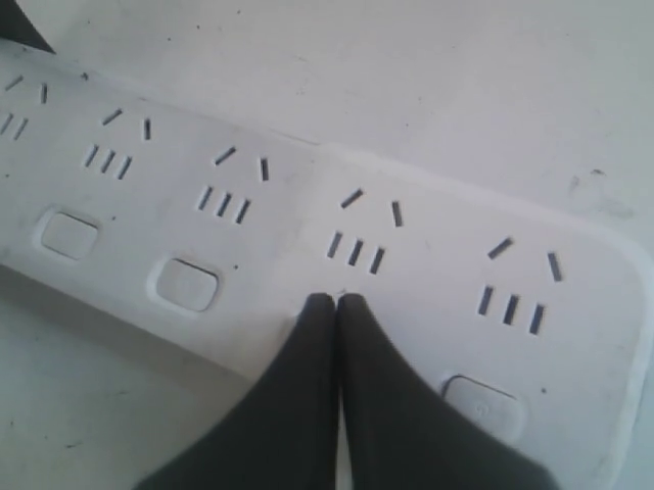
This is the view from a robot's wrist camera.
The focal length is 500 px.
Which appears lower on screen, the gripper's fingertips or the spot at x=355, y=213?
The gripper's fingertips

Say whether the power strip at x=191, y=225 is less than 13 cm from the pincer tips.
Yes

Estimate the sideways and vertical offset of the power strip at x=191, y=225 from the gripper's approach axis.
3.7 cm to the left; 2.1 cm up

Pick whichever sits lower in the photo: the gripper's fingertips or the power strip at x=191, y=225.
The gripper's fingertips

